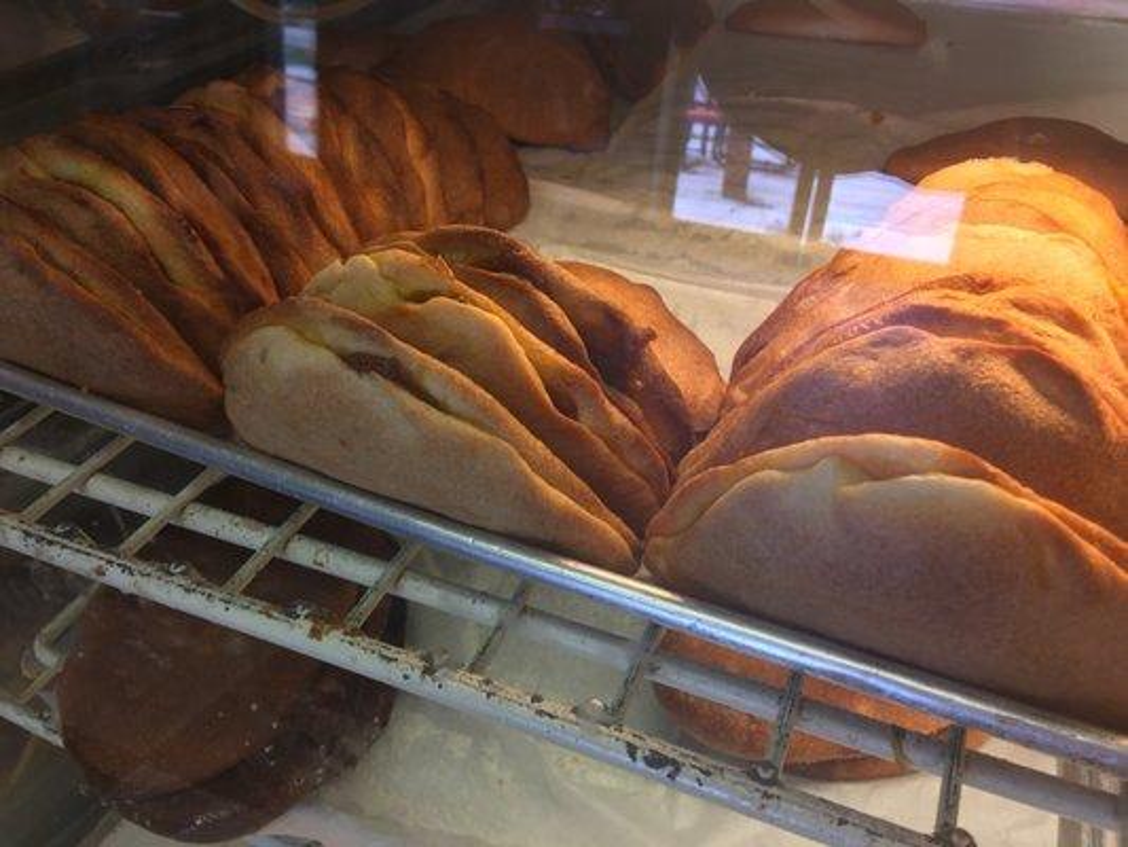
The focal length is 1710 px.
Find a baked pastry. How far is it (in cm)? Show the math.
Position in the image: (407, 430)
Edges: (233, 341), (631, 545)
Apparent size = √((631 − 233)² + (545 − 341)²) = 447 px
Physical size ≈ 13.9 cm
Distance from the camera = focal length × physical size / apparent size = 1710 × 13.9 / 447 = 53.2 cm
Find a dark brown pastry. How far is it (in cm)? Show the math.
Position in the image: (219, 691)
Edges: (100, 793), (388, 547)
Apparent size = √((388 − 100)² + (793 − 547)²) = 379 px
Physical size ≈ 13.1 cm
Distance from the camera = focal length × physical size / apparent size = 1710 × 13.1 / 379 = 59.1 cm
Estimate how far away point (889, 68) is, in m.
0.77
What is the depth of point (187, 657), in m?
0.59
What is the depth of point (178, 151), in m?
0.62
